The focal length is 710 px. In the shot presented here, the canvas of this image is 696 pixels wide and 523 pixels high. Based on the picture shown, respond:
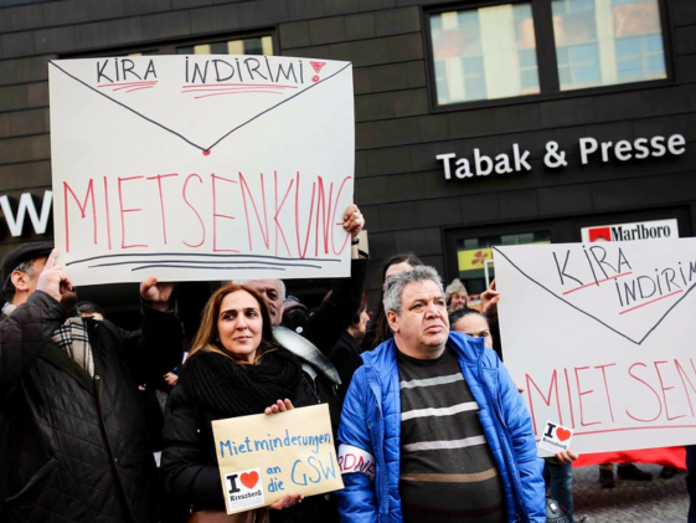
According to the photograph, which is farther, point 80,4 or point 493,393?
point 80,4

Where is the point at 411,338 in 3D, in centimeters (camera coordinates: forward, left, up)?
(267, -24, -29)

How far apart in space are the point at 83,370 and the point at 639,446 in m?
2.29

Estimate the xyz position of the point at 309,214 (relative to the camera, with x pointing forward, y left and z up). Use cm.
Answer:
(284, 15, 19)

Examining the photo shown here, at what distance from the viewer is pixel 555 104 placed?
833cm

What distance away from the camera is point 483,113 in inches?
331

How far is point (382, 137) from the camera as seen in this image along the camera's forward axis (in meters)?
8.51

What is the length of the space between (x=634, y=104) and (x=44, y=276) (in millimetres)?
7504

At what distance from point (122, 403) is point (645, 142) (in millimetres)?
7219

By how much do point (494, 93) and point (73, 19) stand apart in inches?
213

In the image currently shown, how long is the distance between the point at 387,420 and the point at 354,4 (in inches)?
282

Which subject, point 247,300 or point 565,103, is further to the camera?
point 565,103

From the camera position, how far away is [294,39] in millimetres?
8710

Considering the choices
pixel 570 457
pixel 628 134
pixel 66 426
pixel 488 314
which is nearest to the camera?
pixel 66 426

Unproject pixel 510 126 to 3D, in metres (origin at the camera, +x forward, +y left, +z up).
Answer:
(8.35, -1.93, 1.60)

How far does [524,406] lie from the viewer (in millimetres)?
2648

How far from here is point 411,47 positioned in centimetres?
852

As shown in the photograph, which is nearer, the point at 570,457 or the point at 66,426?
the point at 66,426

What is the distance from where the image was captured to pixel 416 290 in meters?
2.71

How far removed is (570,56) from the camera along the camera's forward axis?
28.0 feet

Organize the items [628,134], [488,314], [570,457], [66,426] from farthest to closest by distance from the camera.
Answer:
[628,134]
[488,314]
[570,457]
[66,426]

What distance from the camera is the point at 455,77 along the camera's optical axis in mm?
8622

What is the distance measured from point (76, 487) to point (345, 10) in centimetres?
739
